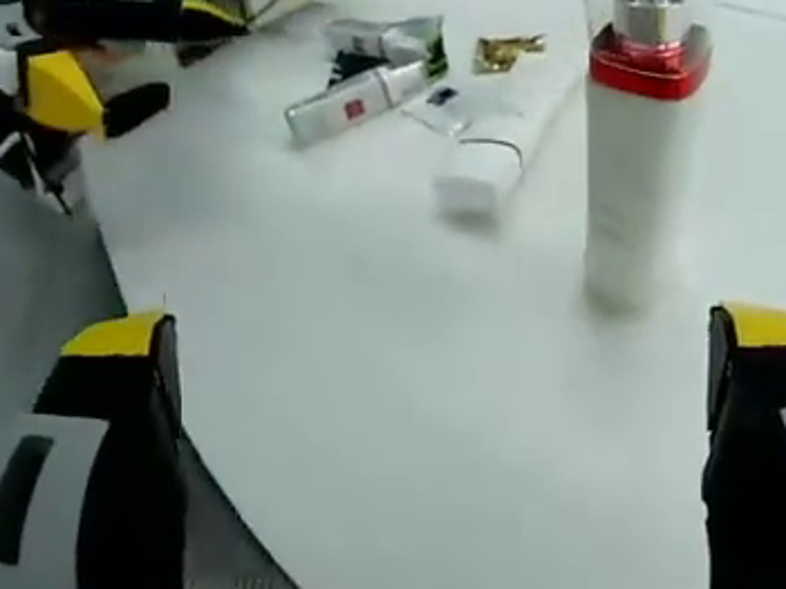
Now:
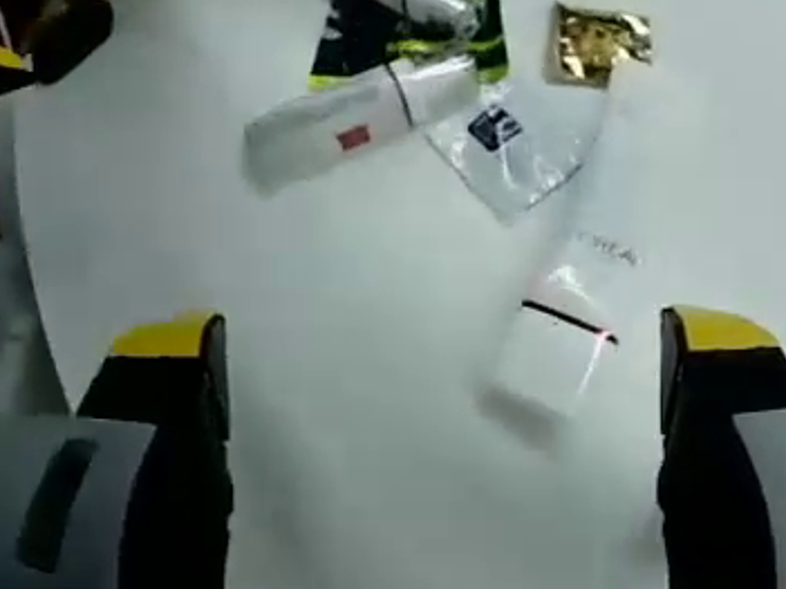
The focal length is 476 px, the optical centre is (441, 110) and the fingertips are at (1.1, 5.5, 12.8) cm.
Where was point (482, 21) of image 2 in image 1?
[432, 54]
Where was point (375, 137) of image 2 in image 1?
[367, 110]
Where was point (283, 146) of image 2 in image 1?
[310, 112]
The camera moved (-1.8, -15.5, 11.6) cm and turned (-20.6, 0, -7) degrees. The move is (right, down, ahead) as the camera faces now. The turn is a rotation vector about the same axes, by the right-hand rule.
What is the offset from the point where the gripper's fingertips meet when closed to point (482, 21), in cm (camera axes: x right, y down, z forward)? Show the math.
Same point in image 1: (432, 54)
Lens distortion: small
Without the rotation = (432, 54) rotated by (20.6, 0, 7) degrees = (450, -136)
Disparity in y = -136 − 21 = -157 px
Pixels from centre = -136 − 110 = -246 px
Depth = (focal length × move down − pixels from centre × move ahead) / disparity = (476 × (-15.5) − (-246) × 11.6) / (-157) = (-7378 − (-2853.6)) / (-157) = -4524.4 / (-157) = 28.8 cm
Right of the camera = (x − centre x) × depth / focal length = (482 − 441) × 28.8 / 476 = 2.5 cm
Down from the camera = (y − centre y) × depth / focal length = (21 − 110) × 28.8 / 476 = -5.4 cm
Offset = (right, down, depth) − fingertips = (2.5, -5.4, 28.8) − (1.1, 5.5, 12.8) = (1.4, -10.9, 16.0) cm
Between the fingers? no
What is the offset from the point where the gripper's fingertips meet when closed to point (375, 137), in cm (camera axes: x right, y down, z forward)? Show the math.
Same point in image 1: (367, 110)
Lens distortion: small
Without the rotation = (367, 110) rotated by (20.6, 0, 7) degrees = (373, -79)
Disparity in y = -79 − 137 = -216 px
Pixels from centre = -79 − 110 = -189 px
Depth = (focal length × move down − pixels from centre × move ahead) / disparity = (476 × (-15.5) − (-189) × 11.6) / (-216) = (-7378 − (-2192.4)) / (-216) = -5185.6 / (-216) = 24.0 cm
Right of the camera = (x − centre x) × depth / focal length = (375 − 441) × 24.0 / 476 = -3.3 cm
Down from the camera = (y − centre y) × depth / focal length = (137 − 110) × 24.0 / 476 = 1.4 cm
Offset = (right, down, depth) − fingertips = (-3.3, 1.4, 24.0) − (1.1, 5.5, 12.8) = (-4.4, -4.1, 11.2) cm
Between the fingers? no
